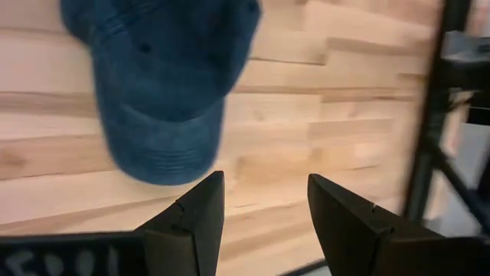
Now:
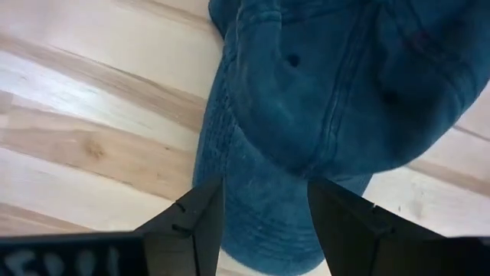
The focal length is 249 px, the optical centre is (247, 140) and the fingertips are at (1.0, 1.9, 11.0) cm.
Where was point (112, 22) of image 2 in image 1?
out of view
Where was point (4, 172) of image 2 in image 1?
out of view
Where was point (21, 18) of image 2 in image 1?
out of view
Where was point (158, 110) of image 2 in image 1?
[56, 112]
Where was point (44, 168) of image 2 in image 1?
out of view
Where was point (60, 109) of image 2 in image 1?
out of view
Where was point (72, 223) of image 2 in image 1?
[20, 221]
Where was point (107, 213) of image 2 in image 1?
[50, 202]
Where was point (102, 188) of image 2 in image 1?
[38, 185]
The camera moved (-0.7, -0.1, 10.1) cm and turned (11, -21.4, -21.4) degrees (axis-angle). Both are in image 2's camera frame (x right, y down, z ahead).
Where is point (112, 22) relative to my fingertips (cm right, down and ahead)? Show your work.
Same point in image 1: out of view, so can't triangulate
Depth: about 15.9 cm
Right of the camera: about -8.8 cm
Down from the camera: about -7.7 cm
Offset = (right, down, depth) - fingertips = (-8.8, -7.7, 15.9) - (1.0, 1.9, 11.0) = (-9.8, -9.6, 4.9) cm
If I closed now, would that point be between the fingertips? no
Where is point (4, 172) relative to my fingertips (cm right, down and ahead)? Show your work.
Same point in image 1: out of view, so can't triangulate
Depth: about 17.1 cm
Right of the camera: about -16.9 cm
Down from the camera: about 2.2 cm
Offset = (right, down, depth) - fingertips = (-16.9, 2.2, 17.1) - (1.0, 1.9, 11.0) = (-17.9, 0.3, 6.1) cm
If I closed now, would that point be between the fingertips? no
